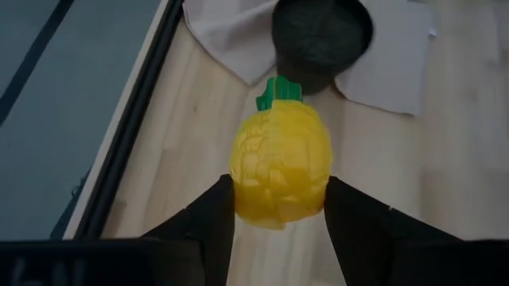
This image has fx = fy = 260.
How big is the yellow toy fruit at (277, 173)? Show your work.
True size ≈ 7.1 cm
Endpoints: (266, 227), (298, 84)
Apparent size = √((298 - 266)² + (227 - 84)²) = 147 px
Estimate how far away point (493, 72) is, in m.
0.411
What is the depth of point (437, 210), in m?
0.333
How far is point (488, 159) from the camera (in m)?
0.361
